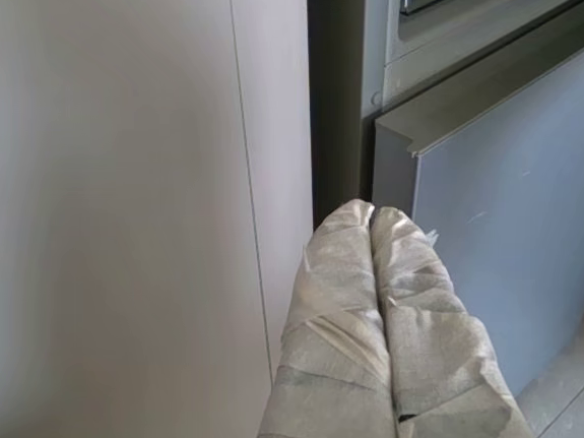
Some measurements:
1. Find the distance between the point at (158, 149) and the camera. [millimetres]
The camera is 447 millimetres from the point at (158, 149).
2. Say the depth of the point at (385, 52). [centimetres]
Roughly 53.9 centimetres.
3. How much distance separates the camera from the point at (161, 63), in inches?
Approximately 16.3 inches.
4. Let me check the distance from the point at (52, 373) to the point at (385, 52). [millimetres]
Roughly 354 millimetres.
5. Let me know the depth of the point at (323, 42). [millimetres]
Somewhere near 530 millimetres.
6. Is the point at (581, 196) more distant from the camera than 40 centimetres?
yes
